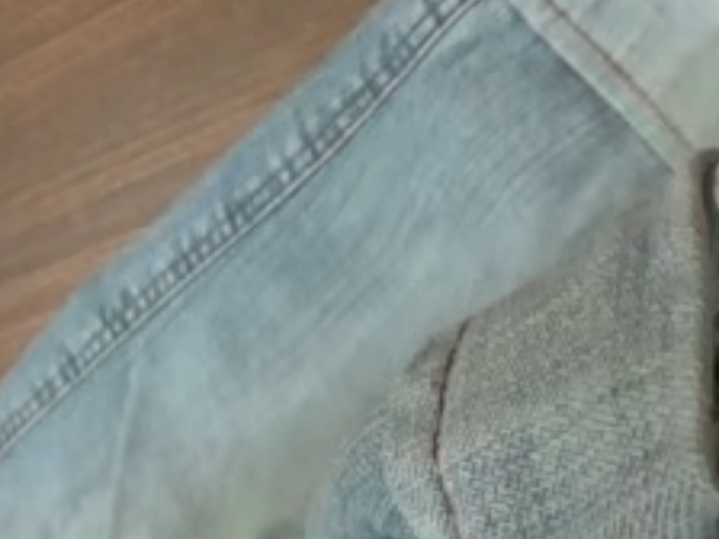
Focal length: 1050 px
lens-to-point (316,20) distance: 268 mm.
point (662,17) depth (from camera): 210 mm.
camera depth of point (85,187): 318 mm.
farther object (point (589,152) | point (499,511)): Point (589,152).
